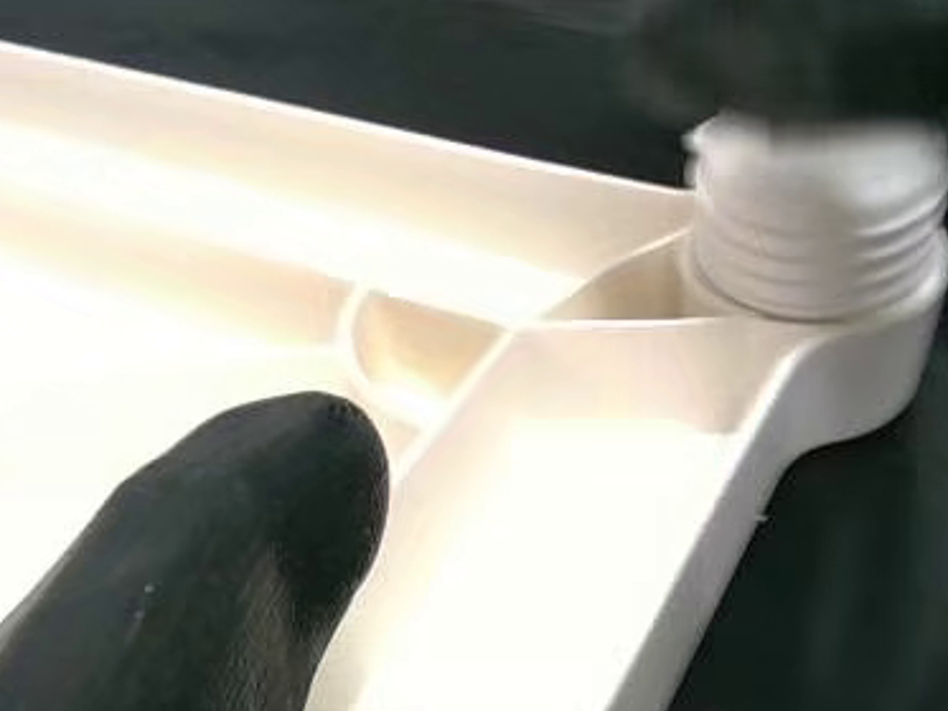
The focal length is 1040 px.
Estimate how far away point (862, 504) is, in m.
0.197
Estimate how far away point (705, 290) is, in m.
0.188
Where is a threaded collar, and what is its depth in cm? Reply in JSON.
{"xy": [824, 227], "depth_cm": 16.8}
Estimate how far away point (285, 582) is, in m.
0.077
